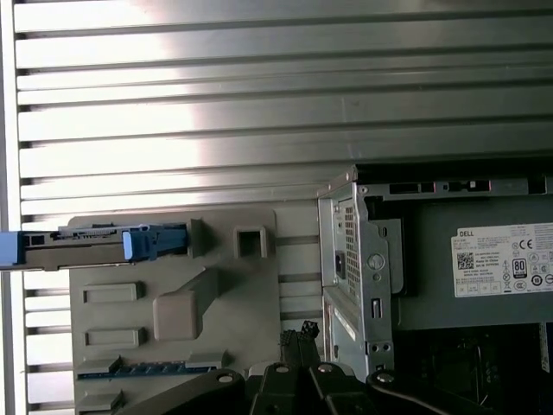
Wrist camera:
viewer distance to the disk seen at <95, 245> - 8.2 inches.
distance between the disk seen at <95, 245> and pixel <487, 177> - 9.4 inches.
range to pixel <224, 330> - 13.9 inches.
